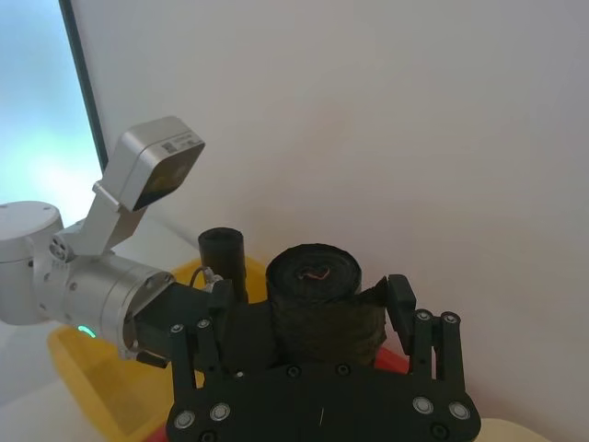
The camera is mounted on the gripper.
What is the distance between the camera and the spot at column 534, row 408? 30.8 centimeters
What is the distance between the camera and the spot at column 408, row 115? 30.5 centimeters
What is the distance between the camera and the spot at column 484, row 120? 26.4 centimeters
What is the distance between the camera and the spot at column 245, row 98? 44.3 centimeters
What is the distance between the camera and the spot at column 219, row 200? 56.7 centimeters
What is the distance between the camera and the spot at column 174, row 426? 10.0 centimeters
